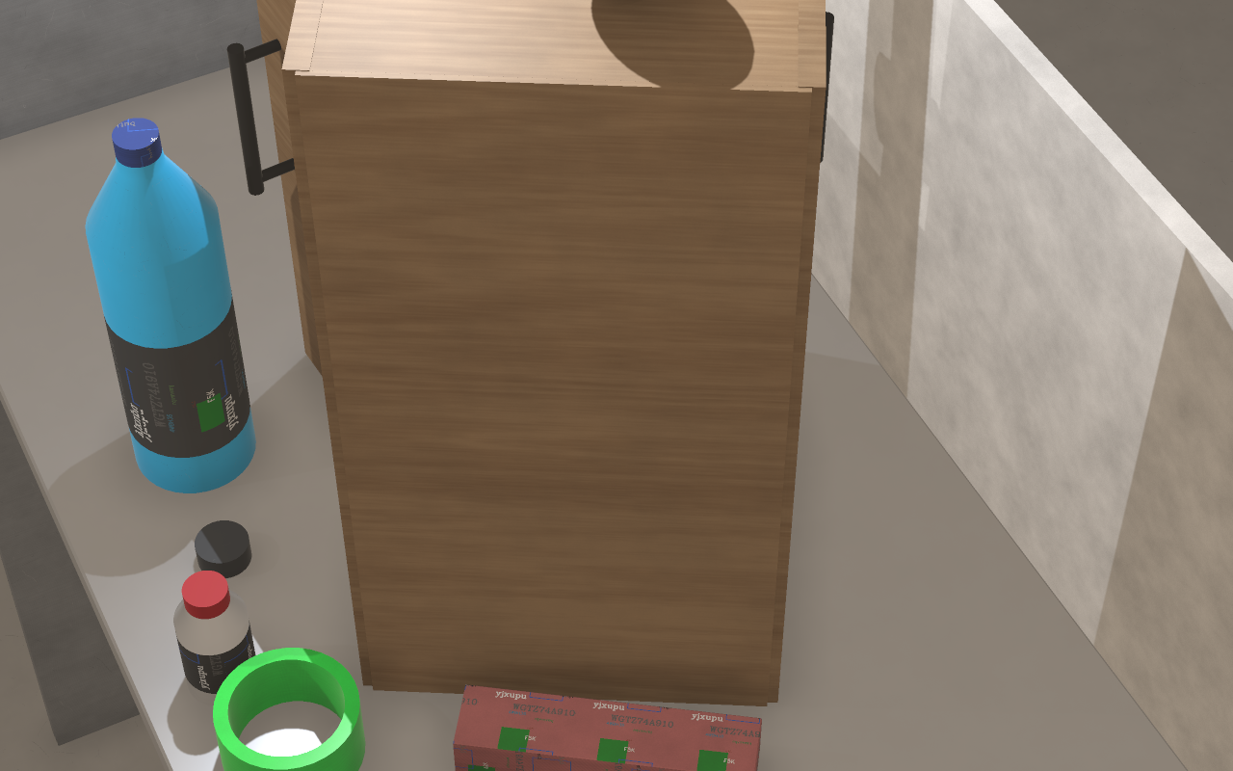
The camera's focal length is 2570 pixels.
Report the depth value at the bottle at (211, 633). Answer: Along the camera's viewing axis, the bottle at (211, 633) is 1.68 meters out.
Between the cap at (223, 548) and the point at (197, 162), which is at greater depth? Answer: Of the cap at (223, 548) and the point at (197, 162), the one farther from the camera is the point at (197, 162).
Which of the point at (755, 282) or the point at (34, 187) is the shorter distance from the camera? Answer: In the comparison between the point at (755, 282) and the point at (34, 187), the closer to the camera is the point at (755, 282).
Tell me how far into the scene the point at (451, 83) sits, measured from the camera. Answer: The camera is separated from the point at (451, 83) by 1.33 meters.
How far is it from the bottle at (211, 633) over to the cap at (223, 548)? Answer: The segment joining the bottle at (211, 633) and the cap at (223, 548) has a length of 0.13 meters.
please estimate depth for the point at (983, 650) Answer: The camera sees the point at (983, 650) at a depth of 1.76 meters.
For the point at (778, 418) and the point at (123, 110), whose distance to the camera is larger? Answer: When the point at (778, 418) and the point at (123, 110) are compared by camera distance, the farther is the point at (123, 110).
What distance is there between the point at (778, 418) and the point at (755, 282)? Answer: The 3D distance between the point at (778, 418) and the point at (755, 282) comes to 0.12 meters.
